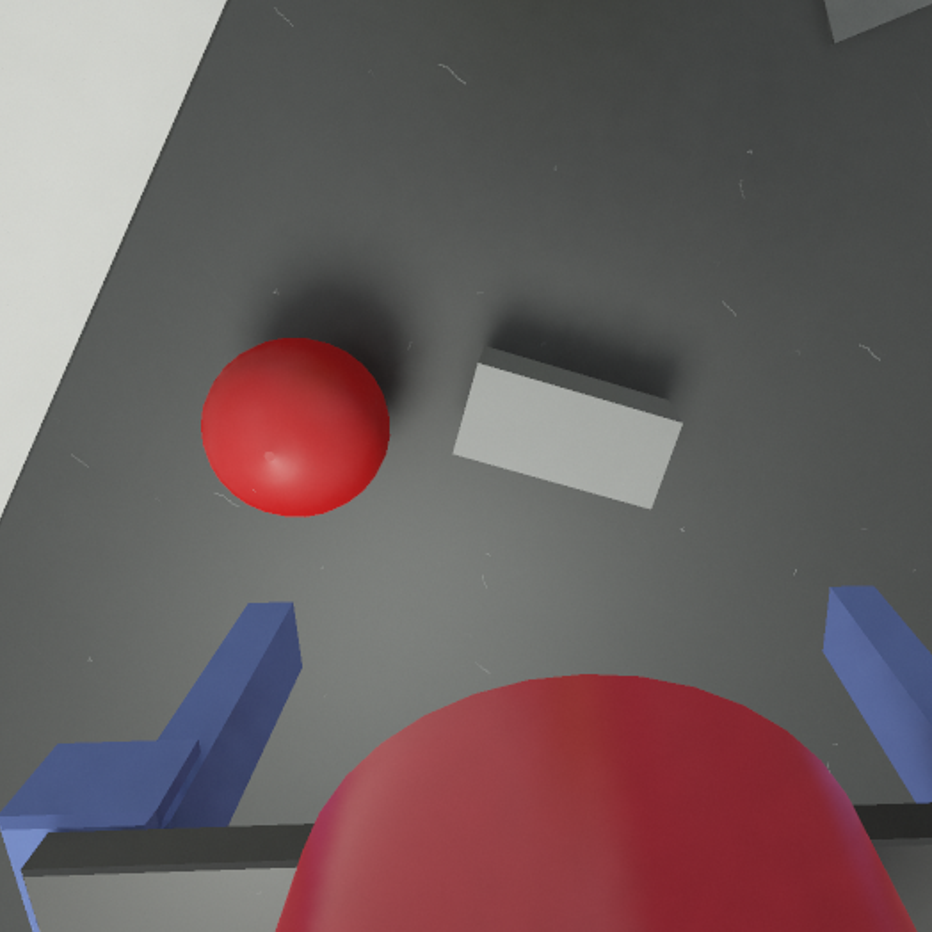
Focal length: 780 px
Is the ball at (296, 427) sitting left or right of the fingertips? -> left
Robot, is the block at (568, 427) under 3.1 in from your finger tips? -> No
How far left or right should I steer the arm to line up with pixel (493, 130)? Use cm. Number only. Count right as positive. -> -1.7
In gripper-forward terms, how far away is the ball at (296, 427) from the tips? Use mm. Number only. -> 90
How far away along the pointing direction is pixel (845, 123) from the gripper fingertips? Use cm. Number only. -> 14.4
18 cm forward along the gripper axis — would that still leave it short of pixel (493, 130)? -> No
